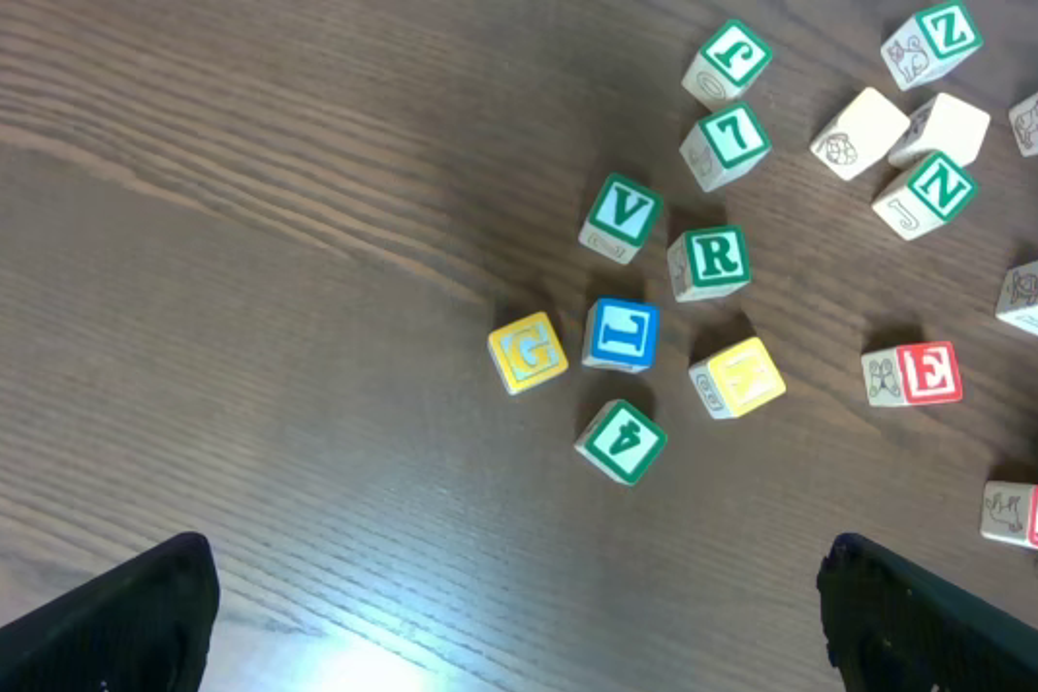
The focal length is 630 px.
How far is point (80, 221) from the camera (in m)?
0.33
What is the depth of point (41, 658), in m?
0.06
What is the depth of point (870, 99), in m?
0.33
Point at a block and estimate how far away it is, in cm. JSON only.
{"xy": [854, 138], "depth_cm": 32.4}
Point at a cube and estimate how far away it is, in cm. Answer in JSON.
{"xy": [621, 442], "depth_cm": 29.5}
